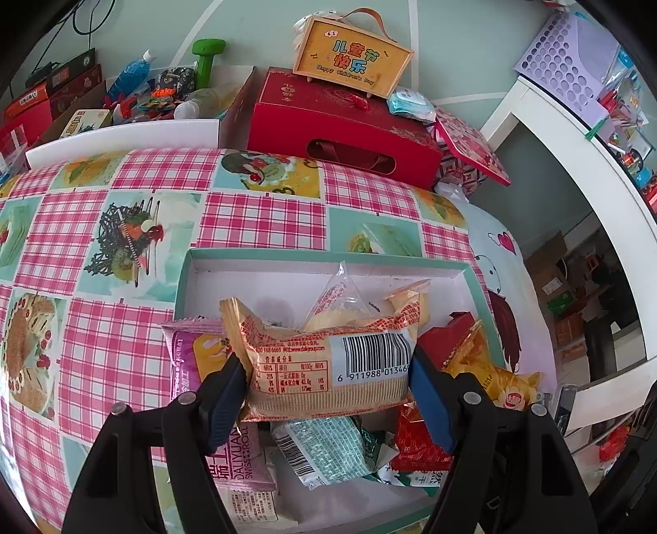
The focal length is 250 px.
Guess how far the barcode at x=375, y=355 is from the lens.
4 inches
Along the viewing direction, how far away is pixel x=353, y=355?
4 inches
distance camera pixel x=140, y=274
7 inches
distance from camera to the red gift box at x=341, y=123?
13 inches
Need to know how much deeper pixel x=383, y=431 is than the purple Swiss-roll packet at x=194, y=371.
2 inches
Of the yellow packet at x=489, y=370 and the teal-rimmed white box at x=329, y=265, which has the smaller depth?
the yellow packet
distance camera pixel x=516, y=288
12 inches
Taking pixel x=458, y=307 as the reference, how far behind it is pixel x=301, y=116 in depth?
2 inches
